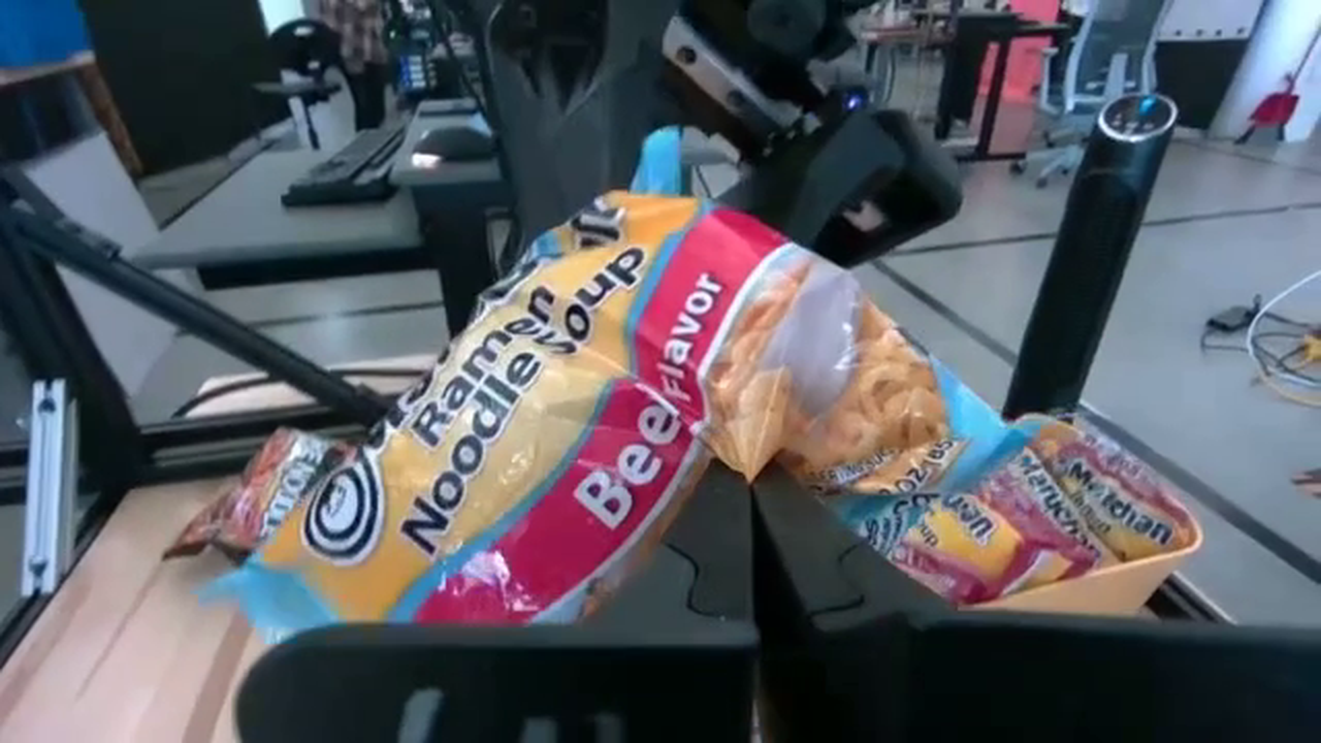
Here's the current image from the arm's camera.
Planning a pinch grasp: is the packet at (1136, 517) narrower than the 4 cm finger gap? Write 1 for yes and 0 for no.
0
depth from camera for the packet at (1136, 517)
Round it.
41 cm
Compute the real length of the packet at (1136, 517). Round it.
11 cm
